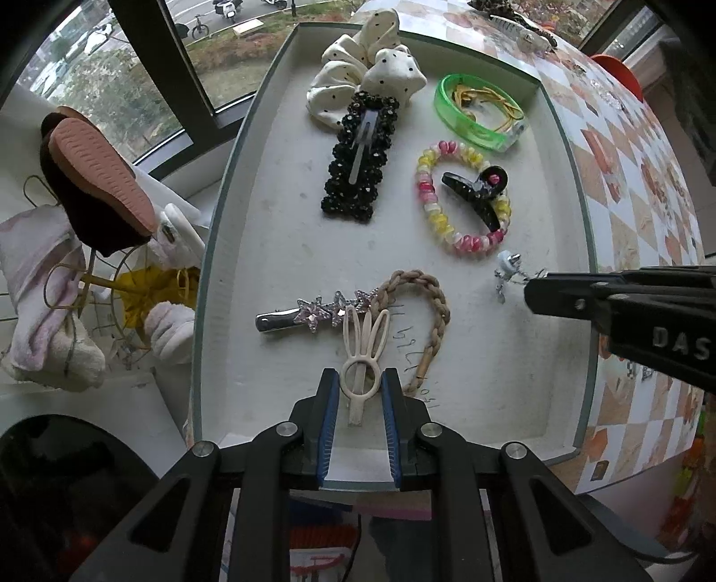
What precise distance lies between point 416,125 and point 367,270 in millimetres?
108

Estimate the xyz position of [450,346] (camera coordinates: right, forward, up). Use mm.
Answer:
(48, 141, -22)

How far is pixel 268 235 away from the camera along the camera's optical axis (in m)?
0.139

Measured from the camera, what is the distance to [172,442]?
55.1cm

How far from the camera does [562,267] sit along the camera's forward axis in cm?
15.5

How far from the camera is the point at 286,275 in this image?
0.137 metres

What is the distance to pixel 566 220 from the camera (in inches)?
5.86

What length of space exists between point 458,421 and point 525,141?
0.217 m

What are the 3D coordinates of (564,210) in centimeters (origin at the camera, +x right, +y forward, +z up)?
(14.6, 15.0, 6.9)

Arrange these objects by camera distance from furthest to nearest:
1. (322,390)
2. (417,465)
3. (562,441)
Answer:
(562,441) > (322,390) > (417,465)

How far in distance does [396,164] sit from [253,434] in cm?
17.4

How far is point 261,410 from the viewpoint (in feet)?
0.428

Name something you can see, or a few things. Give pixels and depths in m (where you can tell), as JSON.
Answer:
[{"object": "braided band", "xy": [430, 314]}, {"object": "cream rabbit-ear clip", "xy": [363, 358], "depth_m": 0.129}, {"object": "tray", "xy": [278, 215], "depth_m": 0.140}]

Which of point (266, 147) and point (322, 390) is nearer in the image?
point (322, 390)

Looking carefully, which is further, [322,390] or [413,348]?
[413,348]

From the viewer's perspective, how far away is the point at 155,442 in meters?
0.488

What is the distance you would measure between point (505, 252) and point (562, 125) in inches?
5.35

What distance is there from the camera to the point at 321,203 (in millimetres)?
142
